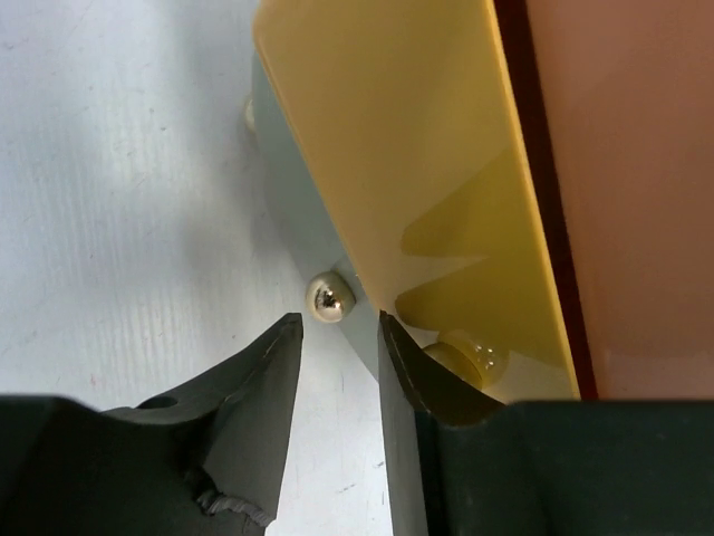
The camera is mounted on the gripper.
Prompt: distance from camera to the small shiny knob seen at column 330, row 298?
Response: 18.9 centimetres

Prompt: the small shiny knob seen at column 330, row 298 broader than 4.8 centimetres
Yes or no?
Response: no

